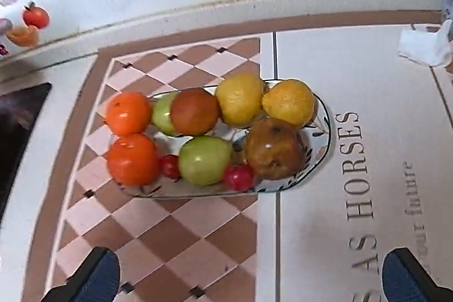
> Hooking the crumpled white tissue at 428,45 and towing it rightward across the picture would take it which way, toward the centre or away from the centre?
away from the centre
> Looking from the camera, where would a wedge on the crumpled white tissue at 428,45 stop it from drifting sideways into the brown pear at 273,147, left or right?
left
